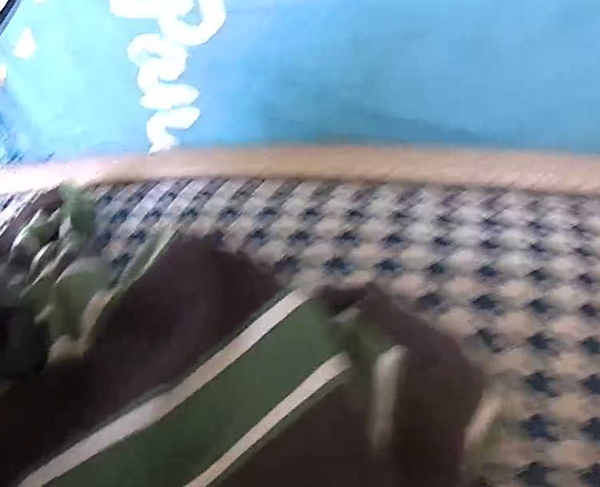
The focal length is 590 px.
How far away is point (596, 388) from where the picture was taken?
0.217 meters

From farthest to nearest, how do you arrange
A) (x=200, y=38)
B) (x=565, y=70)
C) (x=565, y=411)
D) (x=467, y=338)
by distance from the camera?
(x=200, y=38) → (x=565, y=70) → (x=467, y=338) → (x=565, y=411)

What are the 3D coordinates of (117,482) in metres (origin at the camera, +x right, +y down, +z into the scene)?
(-0.049, 0.060, 0.143)

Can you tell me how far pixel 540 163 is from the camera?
13.56 inches

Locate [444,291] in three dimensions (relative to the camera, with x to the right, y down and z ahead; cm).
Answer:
(6.7, 2.2, 27.3)

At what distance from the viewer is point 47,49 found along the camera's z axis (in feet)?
1.346

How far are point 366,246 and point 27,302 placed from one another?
0.203m

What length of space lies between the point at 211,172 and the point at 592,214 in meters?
0.236

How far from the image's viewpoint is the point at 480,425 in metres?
0.179

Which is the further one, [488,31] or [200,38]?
[200,38]

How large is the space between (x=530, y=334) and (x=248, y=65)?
250mm

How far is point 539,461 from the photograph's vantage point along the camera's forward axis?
196 millimetres

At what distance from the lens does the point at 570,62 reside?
332 mm

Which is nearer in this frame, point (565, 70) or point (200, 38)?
point (565, 70)

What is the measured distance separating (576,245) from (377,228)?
0.106 metres

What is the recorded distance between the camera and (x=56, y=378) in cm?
15.6

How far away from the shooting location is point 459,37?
0.346 m

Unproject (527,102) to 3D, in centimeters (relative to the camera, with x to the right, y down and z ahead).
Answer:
(13.7, -9.3, 34.7)

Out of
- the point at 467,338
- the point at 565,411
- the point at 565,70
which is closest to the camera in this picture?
the point at 565,411

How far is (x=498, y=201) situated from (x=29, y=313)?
10.65 inches

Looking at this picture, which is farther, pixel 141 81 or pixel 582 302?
pixel 141 81

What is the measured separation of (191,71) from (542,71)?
226 millimetres

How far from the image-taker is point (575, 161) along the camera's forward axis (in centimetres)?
34.1
